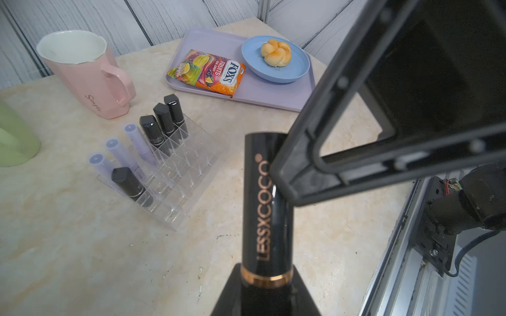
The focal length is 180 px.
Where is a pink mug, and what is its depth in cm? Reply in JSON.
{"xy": [82, 74], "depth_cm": 25.4}
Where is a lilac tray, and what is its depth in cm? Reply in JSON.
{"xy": [273, 93], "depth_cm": 45.1}
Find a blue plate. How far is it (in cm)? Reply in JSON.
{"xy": [298, 71], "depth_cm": 49.6}
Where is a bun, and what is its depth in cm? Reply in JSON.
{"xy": [275, 52], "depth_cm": 47.5}
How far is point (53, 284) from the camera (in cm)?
20.9
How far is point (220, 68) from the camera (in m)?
0.413
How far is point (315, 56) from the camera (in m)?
0.644
